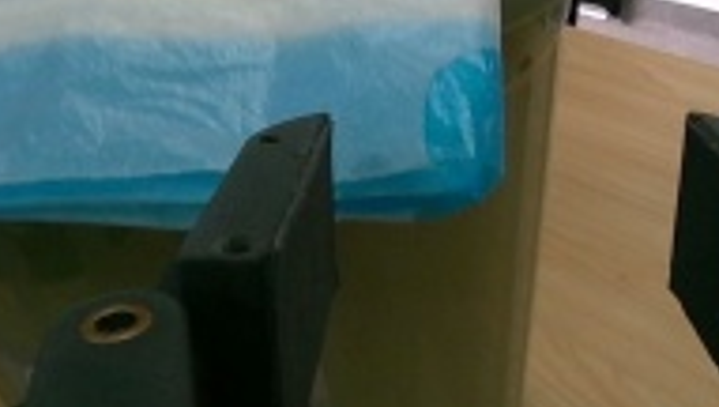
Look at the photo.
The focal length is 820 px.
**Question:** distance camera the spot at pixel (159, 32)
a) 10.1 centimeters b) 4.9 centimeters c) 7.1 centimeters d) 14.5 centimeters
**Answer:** d

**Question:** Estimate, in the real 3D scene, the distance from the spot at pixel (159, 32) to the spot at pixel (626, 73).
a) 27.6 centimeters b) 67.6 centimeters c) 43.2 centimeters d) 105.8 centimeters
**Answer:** c

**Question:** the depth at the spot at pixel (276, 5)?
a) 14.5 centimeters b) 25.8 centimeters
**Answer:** a

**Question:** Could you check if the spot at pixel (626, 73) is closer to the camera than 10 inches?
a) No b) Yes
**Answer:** a

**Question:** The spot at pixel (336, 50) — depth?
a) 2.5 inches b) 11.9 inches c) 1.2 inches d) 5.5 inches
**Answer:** d

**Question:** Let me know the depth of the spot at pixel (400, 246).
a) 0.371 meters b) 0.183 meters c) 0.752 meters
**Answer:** b

